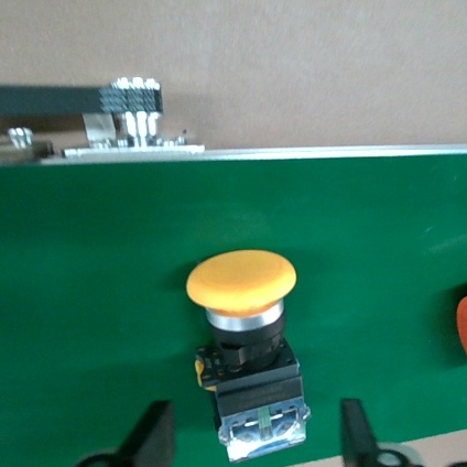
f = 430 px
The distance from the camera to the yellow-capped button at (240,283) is 15 cm.
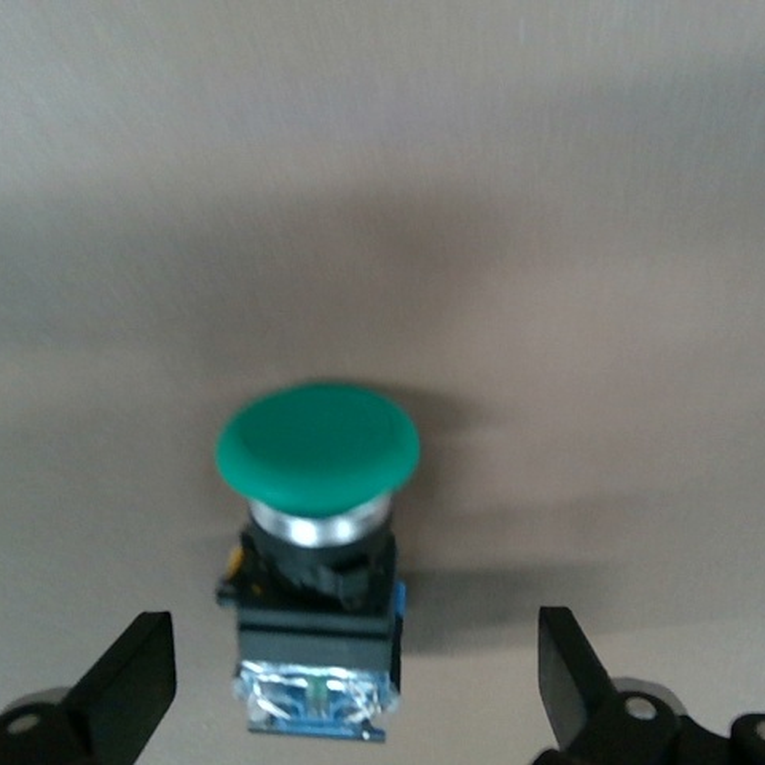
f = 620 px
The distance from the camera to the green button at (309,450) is 12 cm.
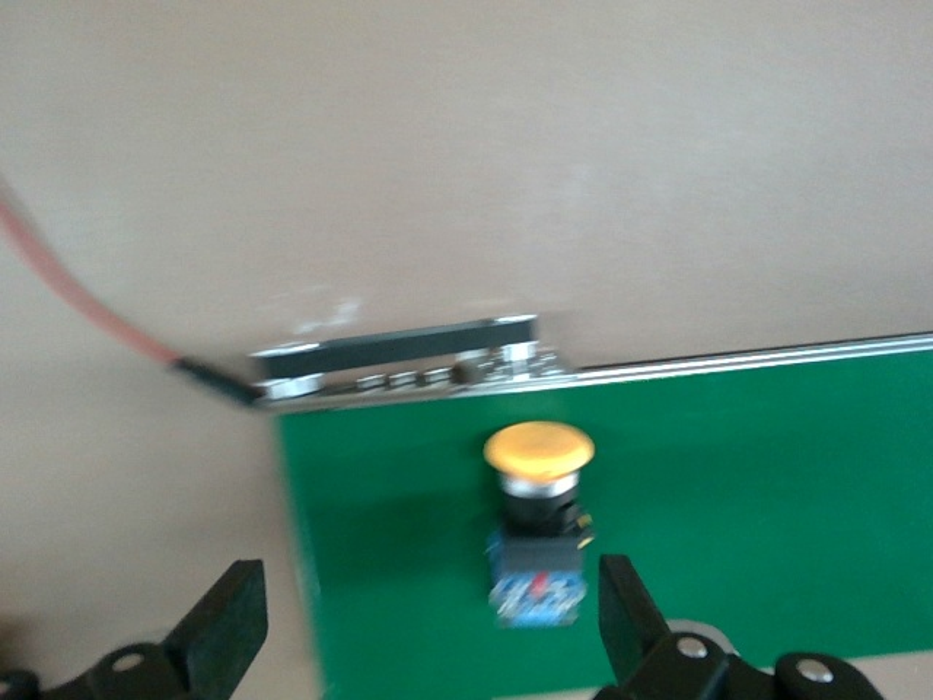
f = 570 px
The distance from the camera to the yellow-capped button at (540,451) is 23 cm.
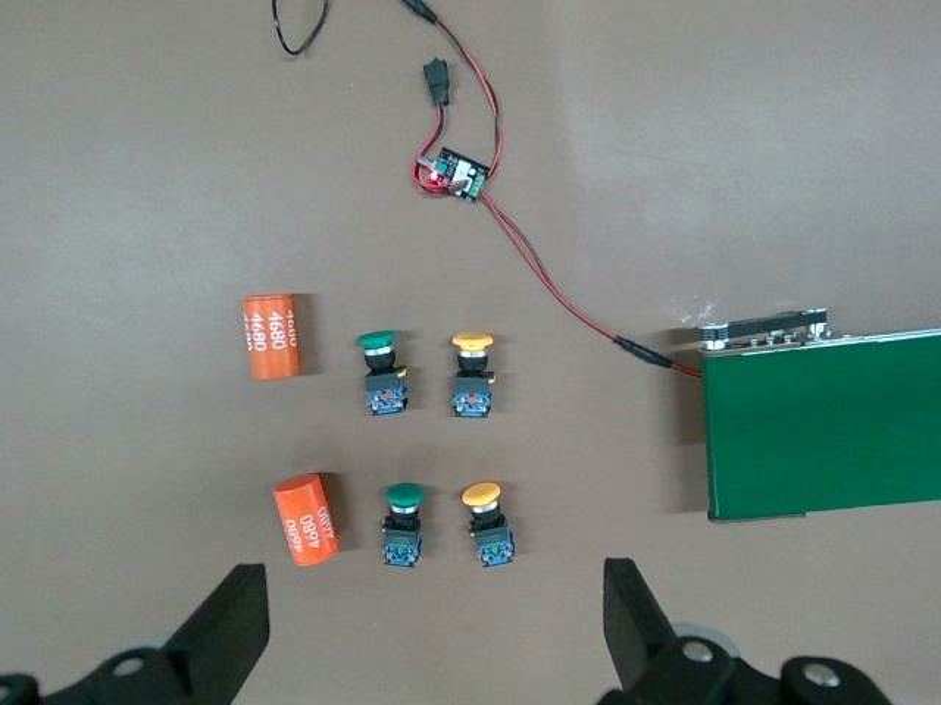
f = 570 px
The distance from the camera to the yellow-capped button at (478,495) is 56 cm.
